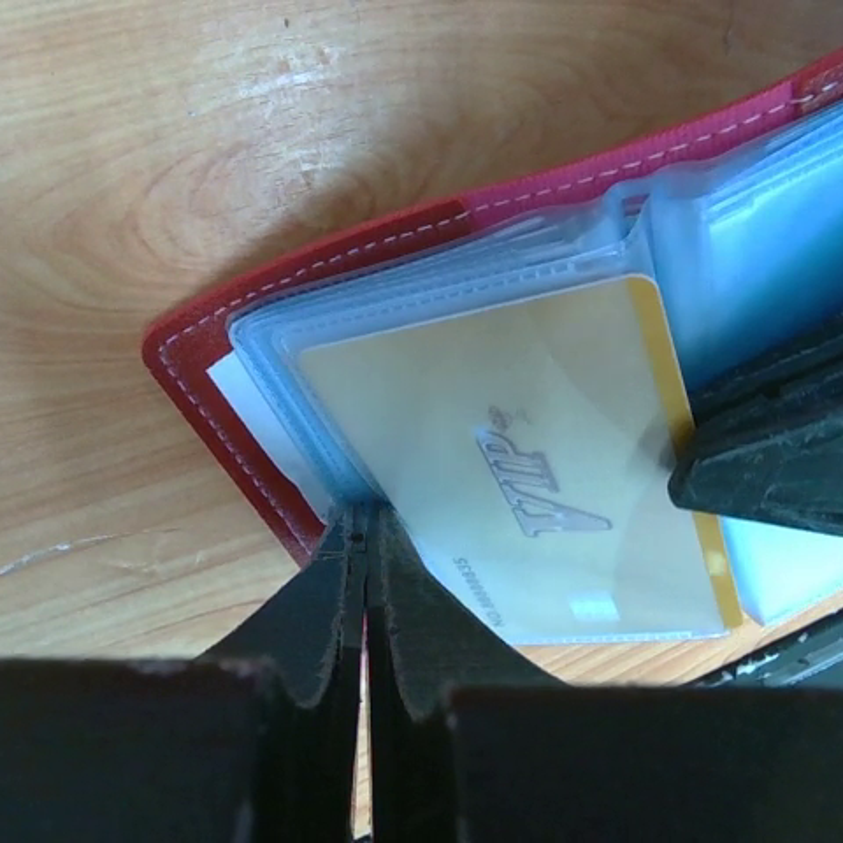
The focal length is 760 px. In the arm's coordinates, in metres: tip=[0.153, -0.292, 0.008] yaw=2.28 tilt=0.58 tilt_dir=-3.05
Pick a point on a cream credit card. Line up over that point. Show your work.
Cream credit card: pixel (504, 408)
Going straight down, the gripper lands at: (357, 507)
Error right in the picture ≈ 0.012 m
Error up in the picture ≈ 0.031 m
Picture right, in the arm's axes = (cos(yaw), sin(yaw)) = (cos(2.28), sin(2.28)) = (-0.651, 0.759)
Picture up, in the arm's axes = (-sin(yaw), cos(yaw)) = (-0.759, -0.651)
Move = error right * picture right + error up * picture up = 0.012 * (-0.651, 0.759) + 0.031 * (-0.759, -0.651) = (-0.031, -0.011) m
Goal = tip + move = (0.153, -0.292) + (-0.031, -0.011) = (0.122, -0.303) m
Length of the move = sqrt((-0.031)^2 + (-0.011)^2) = 0.033 m
Lined up before moving (within 0.02 m)? 0.033 >= 0.02, so no
